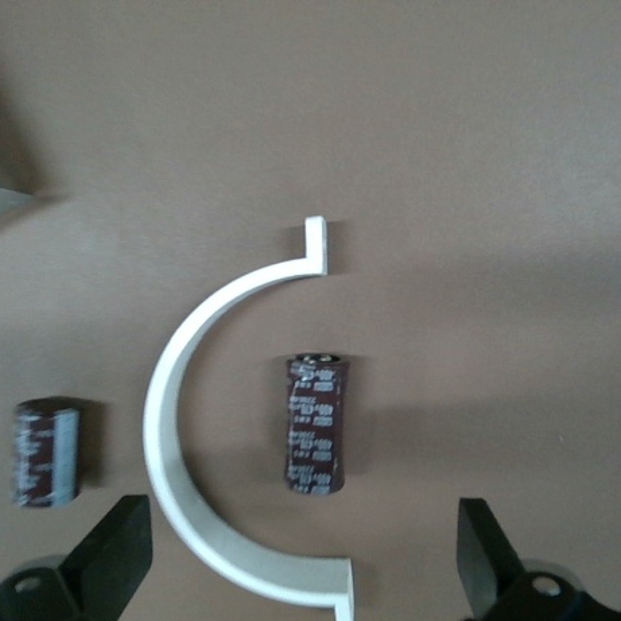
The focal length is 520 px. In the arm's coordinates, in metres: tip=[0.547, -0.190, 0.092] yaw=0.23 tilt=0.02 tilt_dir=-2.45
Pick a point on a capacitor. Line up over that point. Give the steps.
Capacitor: at (315, 423)
Where the gripper would land: (317, 450)
Offset right in the image ≈ -0.001 m
Offset up in the image ≈ 0.013 m
Image right, in the arm's axes = (cos(yaw), sin(yaw)) = (cos(0.23), sin(0.23)) = (0.974, 0.228)
Image up, in the arm's axes = (-sin(yaw), cos(yaw)) = (-0.228, 0.974)
Move = offset right * image right + offset up * image up = -0.001 * (0.974, 0.228) + 0.013 * (-0.228, 0.974) = (-0.004, 0.012) m
Goal = tip + move = (0.547, -0.190) + (-0.004, 0.012) = (0.543, -0.178) m
Distance to move = sqrt((-0.004)^2 + 0.012^2) = 0.013 m
Lined up already (within 0.02 m)? 0.013 < 0.02, so yes
